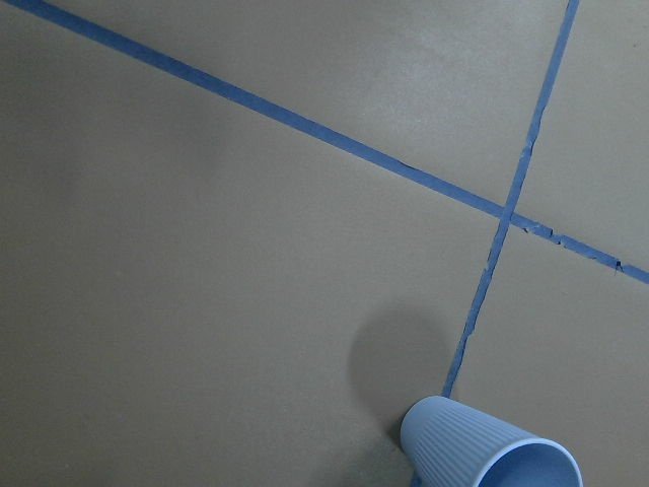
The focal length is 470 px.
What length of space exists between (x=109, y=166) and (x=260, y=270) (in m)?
0.12

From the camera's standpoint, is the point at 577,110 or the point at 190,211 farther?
the point at 577,110

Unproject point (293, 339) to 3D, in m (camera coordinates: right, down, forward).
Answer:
(-0.022, 0.066, 0.333)

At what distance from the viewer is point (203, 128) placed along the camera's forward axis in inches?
12.07

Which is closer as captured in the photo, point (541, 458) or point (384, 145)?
point (541, 458)

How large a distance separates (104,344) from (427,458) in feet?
0.72

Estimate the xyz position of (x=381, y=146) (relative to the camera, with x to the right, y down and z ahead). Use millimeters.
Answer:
(41, -73, 344)

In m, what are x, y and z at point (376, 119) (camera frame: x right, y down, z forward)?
(0.037, -0.092, 0.342)

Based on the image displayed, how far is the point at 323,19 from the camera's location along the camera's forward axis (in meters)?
0.33

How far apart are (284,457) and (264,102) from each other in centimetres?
24.7

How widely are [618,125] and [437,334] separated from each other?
0.800 ft

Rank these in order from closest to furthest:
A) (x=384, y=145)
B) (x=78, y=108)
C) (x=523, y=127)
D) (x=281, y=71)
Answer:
(x=78, y=108) < (x=281, y=71) < (x=384, y=145) < (x=523, y=127)

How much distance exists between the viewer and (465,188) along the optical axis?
36.7cm

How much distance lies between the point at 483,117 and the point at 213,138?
0.21 m

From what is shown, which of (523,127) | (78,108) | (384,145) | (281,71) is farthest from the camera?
(523,127)

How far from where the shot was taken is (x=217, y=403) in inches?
12.59

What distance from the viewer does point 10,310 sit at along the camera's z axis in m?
0.28

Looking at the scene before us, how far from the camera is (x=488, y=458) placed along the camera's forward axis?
0.873ft

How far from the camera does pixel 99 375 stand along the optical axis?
297 mm

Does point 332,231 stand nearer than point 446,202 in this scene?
Yes

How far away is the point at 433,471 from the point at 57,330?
25.1 centimetres

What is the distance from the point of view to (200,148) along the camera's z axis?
30.7 centimetres

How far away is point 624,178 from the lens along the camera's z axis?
41.3 centimetres
